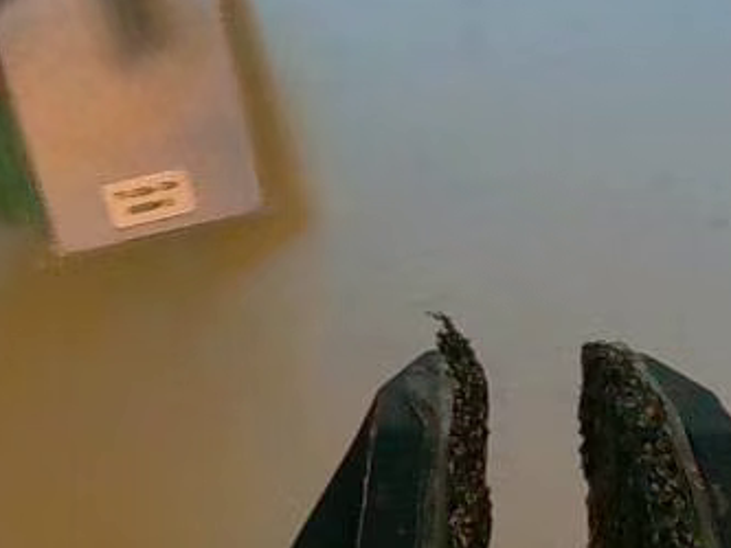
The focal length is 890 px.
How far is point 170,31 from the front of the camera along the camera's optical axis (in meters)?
0.228

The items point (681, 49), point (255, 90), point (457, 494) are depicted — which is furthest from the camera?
point (255, 90)

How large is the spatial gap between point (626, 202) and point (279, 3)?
0.104 m

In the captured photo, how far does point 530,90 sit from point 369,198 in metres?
0.056

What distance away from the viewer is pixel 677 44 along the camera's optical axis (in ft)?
0.640

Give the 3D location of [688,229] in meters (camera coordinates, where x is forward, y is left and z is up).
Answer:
(0.211, -0.079, 0.011)

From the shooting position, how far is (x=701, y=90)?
197 mm

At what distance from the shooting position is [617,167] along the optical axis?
0.699 feet

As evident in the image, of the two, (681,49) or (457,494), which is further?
(681,49)

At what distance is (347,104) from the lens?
9.43 inches

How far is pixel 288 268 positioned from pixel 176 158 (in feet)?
0.150

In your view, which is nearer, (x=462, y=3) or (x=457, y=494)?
(x=457, y=494)

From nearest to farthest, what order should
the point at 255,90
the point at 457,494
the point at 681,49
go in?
the point at 457,494 → the point at 681,49 → the point at 255,90

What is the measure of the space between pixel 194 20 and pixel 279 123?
3.5 cm

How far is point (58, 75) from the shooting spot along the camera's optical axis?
231mm

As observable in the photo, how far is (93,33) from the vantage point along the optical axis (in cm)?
22.7

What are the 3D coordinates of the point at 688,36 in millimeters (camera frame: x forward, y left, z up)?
(193, -72, 54)

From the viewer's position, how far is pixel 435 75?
0.227m

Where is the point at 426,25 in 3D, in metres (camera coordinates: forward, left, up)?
(0.222, -0.016, 0.062)

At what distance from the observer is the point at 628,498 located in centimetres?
8.4

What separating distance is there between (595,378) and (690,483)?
0.083 ft
